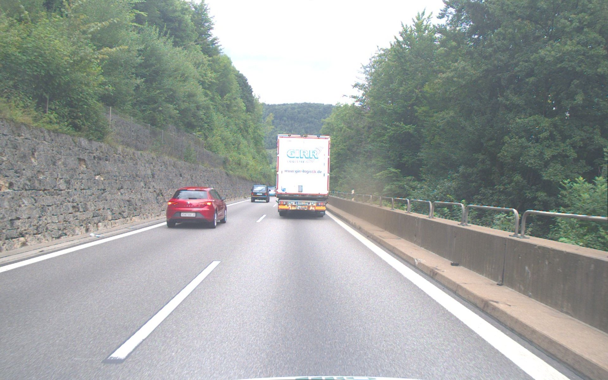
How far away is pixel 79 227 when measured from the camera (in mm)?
14465

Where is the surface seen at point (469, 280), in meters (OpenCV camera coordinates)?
(2.50, 1.38, 7.93)

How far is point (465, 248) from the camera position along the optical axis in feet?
31.5

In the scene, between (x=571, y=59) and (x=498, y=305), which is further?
(x=571, y=59)

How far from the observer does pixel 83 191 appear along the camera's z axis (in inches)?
609

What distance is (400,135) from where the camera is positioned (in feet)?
148

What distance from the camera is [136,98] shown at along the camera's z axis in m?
27.3

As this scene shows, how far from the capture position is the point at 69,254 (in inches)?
434

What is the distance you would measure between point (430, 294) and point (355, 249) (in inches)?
218

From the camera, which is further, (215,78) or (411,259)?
(215,78)

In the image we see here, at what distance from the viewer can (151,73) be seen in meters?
28.2

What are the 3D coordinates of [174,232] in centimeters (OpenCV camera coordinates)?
(-434, 142, 1652)

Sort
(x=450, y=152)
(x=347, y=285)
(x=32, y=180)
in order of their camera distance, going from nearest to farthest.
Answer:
(x=347, y=285), (x=32, y=180), (x=450, y=152)

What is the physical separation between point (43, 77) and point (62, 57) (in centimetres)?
100

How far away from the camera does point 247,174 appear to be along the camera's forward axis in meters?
73.2

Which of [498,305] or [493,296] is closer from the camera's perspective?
[498,305]

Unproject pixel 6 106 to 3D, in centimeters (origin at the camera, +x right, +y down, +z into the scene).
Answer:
(-722, -183, 1219)

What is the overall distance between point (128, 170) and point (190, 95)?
19214 millimetres

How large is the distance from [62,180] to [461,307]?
11.7 m

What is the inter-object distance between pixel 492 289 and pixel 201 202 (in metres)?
11.6

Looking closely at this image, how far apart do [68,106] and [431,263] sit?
1232 cm

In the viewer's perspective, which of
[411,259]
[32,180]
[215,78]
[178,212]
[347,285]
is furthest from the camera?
[215,78]

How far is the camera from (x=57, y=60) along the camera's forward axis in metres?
14.6
